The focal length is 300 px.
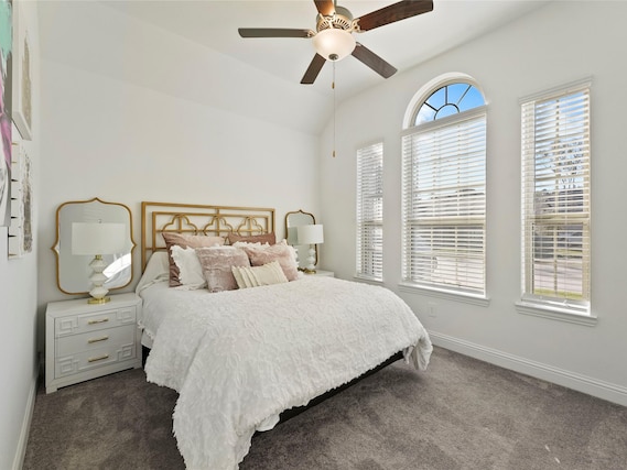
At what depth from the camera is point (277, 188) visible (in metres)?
4.36

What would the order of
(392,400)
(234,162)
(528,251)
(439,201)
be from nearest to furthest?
(392,400)
(528,251)
(439,201)
(234,162)

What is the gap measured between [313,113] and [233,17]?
1891 mm

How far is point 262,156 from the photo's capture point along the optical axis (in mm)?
4207

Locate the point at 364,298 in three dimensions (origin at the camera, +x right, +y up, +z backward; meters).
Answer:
(0.39, -0.49, -2.29)

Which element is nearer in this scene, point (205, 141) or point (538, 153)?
point (538, 153)

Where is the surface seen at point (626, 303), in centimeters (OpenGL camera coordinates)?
(222, -48, -204)

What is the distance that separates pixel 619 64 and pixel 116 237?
4.06 m

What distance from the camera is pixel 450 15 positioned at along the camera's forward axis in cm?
257

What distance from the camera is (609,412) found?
1.98 metres

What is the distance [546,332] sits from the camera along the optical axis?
7.95 feet

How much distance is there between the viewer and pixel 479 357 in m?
2.83

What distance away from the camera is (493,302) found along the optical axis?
2.76 metres

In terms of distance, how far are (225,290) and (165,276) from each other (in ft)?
2.95

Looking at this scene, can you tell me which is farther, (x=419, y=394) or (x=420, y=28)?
(x=420, y=28)

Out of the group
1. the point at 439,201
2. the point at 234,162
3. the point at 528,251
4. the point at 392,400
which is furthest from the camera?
the point at 234,162

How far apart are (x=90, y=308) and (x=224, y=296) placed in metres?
1.21

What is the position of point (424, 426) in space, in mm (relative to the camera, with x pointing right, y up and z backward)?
(708, -1215, -1881)

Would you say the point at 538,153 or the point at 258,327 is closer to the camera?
the point at 258,327

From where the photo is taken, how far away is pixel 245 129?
4021mm

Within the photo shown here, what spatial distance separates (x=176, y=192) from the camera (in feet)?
11.5

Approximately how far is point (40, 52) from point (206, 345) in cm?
304

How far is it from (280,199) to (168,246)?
5.71ft
